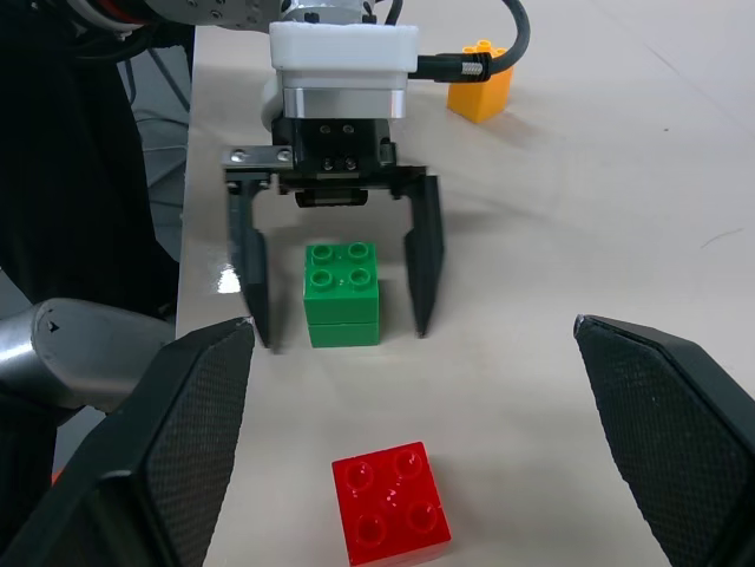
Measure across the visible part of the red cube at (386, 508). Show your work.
True size ~ 2.9 cm
Opposite edges: (341, 519), (439, 497)
Size in the image = sqrt((439 - 341)**2 + (519 - 497)**2) = 100 px
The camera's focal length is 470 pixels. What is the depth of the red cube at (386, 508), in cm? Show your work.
Depth = focal length * true size / size in the image = 470 * 2.9 / 100 = 13.6 cm
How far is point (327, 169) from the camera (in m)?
0.20
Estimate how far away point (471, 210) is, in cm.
26.3
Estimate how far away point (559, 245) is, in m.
0.25
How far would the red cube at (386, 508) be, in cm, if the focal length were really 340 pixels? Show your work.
Depth = focal length * true size / size in the image = 340 * 2.9 / 100 = 9.9 cm
